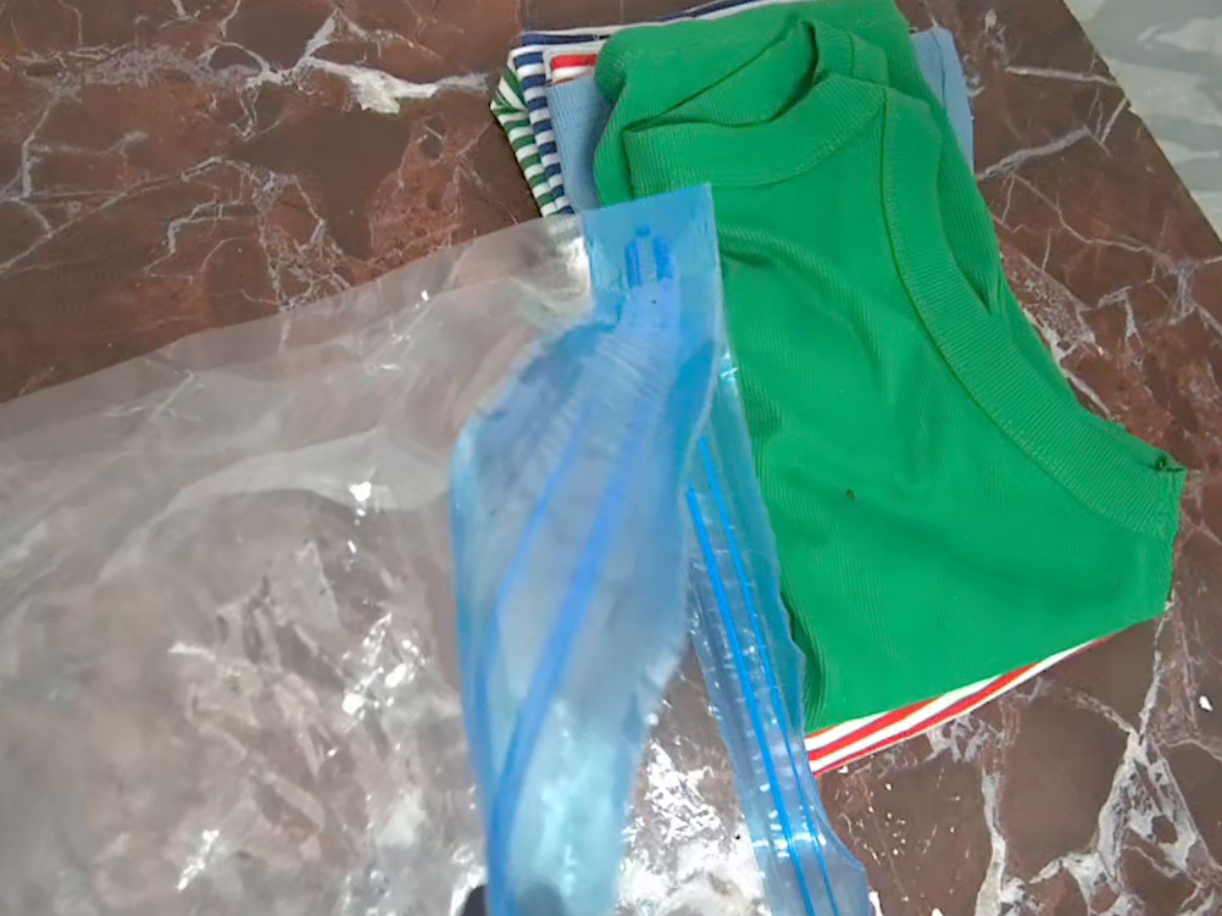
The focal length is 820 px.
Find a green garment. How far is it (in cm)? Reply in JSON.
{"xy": [968, 511], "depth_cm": 33.0}
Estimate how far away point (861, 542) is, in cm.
31.0
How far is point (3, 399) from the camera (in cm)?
30.5
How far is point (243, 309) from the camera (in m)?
0.336
